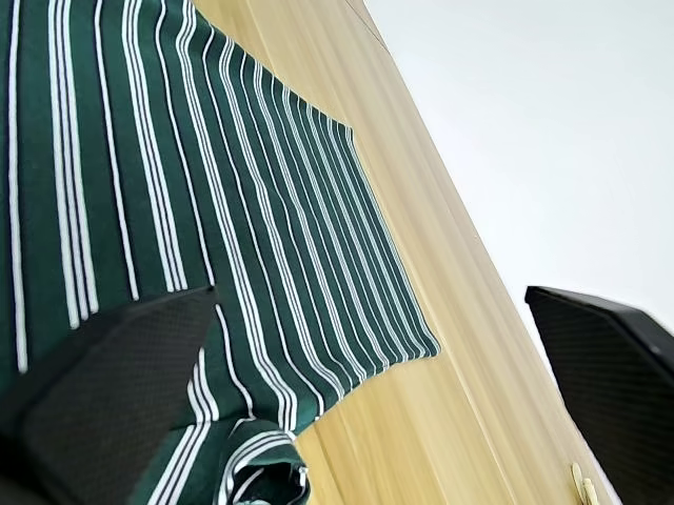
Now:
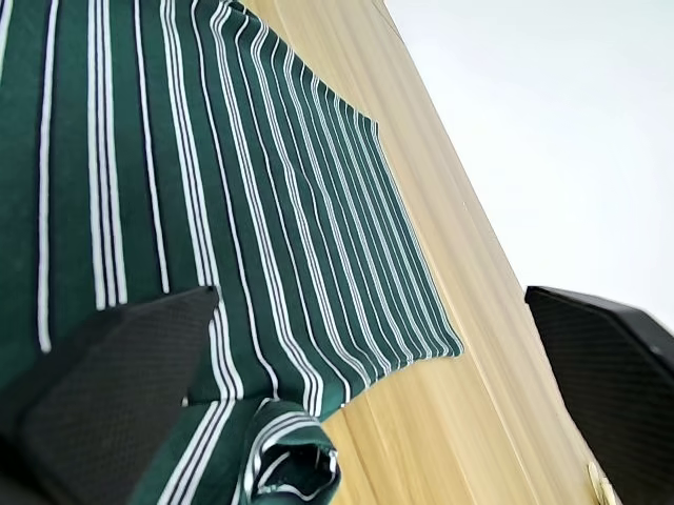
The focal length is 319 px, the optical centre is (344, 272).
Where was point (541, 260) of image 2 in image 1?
[522, 264]
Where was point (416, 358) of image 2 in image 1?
[392, 363]
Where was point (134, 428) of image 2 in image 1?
on the gripper
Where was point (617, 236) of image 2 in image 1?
[594, 240]
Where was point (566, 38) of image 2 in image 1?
[541, 50]
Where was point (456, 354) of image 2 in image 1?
[433, 354]
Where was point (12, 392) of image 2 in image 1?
on the gripper
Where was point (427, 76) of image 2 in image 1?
[410, 87]
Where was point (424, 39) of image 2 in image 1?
[407, 51]
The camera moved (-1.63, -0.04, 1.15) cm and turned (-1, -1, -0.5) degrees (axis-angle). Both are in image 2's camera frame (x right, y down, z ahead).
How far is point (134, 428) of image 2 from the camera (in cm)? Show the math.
Same point in image 1: it moves with the camera, so can't triangulate
Depth by eye ≈ 6.6 cm
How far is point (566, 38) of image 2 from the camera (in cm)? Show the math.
Same point in image 1: (541, 50)
Lens distortion: small
Corrected for the turn = (541, 50) rotated by (1, 1, 0.5) degrees = (553, 41)
Shift in x = 553 - 566 = -13 px
Pixels from centre = 553 - 344 = 209 px
Depth = (focal length × move right - pixels from centre × move ahead) / shift = (319 × (-1.63) - 209 × 1.15) / (-13) = (-519.97 - 240.35) / (-13) = -760.32 / (-13) = 58.5 cm
